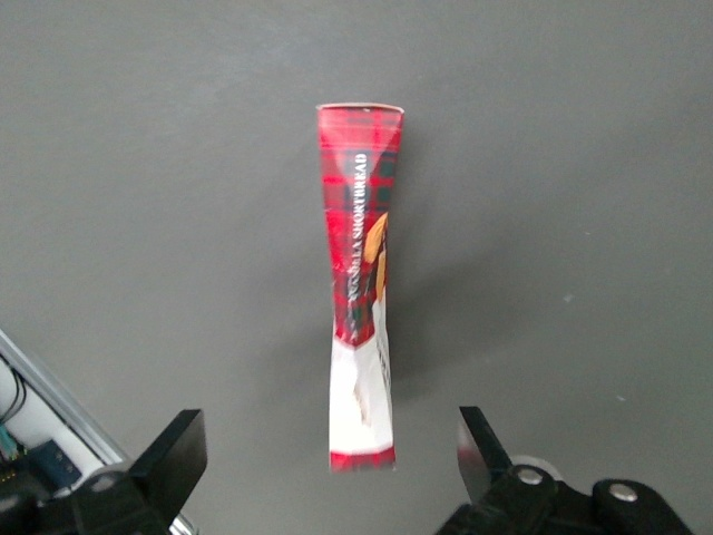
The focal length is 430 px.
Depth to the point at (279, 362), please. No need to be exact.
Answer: 35 centimetres
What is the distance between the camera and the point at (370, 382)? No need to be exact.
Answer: 24 centimetres
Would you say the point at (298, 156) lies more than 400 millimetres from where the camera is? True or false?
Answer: False
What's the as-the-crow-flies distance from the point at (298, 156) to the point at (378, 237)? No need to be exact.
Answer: 12 centimetres
